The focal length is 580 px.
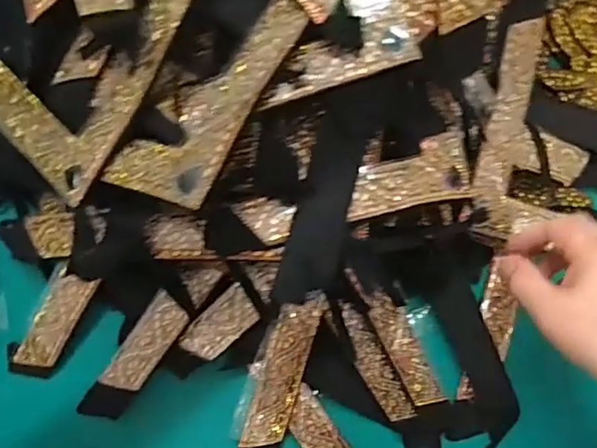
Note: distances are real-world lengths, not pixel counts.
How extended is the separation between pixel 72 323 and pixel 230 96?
21.8cm

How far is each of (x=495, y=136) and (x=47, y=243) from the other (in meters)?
0.318

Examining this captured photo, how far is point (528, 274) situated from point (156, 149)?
23.8 centimetres

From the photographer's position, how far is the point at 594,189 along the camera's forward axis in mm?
467

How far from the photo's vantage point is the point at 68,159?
364 mm

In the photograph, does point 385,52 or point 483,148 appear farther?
point 483,148

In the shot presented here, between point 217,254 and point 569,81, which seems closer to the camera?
point 217,254

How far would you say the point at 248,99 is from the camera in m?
0.324

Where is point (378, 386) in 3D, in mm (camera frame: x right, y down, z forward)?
(60, 122, 420)

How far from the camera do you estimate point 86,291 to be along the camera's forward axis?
434mm

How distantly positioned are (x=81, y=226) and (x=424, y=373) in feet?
0.853

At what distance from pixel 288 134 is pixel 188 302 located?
0.138 m

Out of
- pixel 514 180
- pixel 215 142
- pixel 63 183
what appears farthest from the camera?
pixel 514 180

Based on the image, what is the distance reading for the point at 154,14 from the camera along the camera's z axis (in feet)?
1.141

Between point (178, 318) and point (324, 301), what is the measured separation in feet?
0.347

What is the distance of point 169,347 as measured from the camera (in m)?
0.419

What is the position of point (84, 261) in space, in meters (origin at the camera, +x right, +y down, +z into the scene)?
(-0.133, 0.026, 0.374)

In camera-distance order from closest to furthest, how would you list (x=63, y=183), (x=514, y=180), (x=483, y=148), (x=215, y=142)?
(x=215, y=142)
(x=63, y=183)
(x=483, y=148)
(x=514, y=180)

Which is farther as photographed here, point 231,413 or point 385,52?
point 231,413

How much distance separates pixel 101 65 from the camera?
0.377 meters

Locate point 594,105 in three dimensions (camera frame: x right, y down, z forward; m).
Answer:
(0.239, -0.094, 0.471)

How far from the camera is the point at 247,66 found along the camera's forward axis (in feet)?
1.101

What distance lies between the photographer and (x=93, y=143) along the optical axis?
1.181ft
